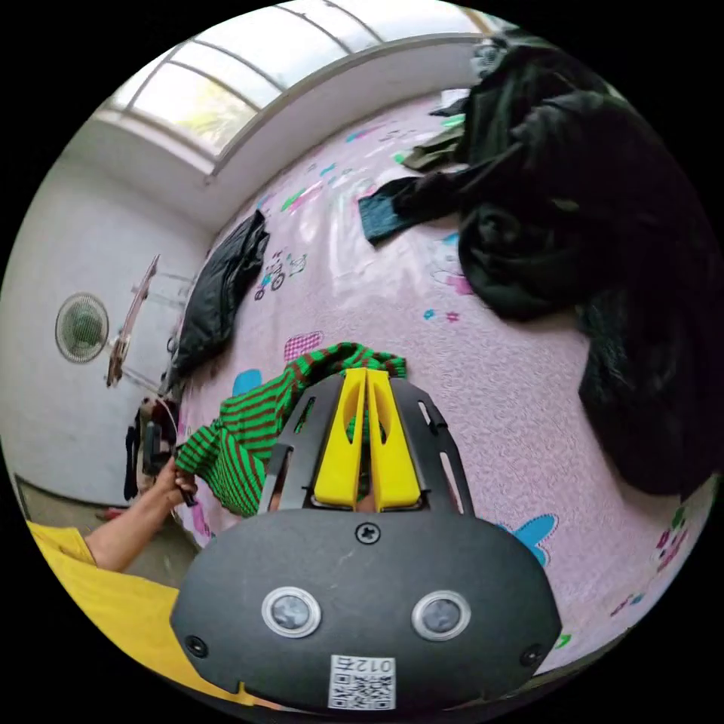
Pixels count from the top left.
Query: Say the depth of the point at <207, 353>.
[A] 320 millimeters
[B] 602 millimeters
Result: [B]
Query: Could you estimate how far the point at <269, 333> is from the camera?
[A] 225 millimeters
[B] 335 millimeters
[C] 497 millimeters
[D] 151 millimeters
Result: [C]
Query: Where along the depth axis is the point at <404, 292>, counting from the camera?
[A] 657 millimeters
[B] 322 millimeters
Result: [B]
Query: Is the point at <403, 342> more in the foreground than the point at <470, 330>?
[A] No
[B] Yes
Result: [A]
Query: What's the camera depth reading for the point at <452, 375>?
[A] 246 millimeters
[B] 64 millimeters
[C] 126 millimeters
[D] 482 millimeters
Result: [A]
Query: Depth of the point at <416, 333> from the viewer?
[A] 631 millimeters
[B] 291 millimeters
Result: [B]
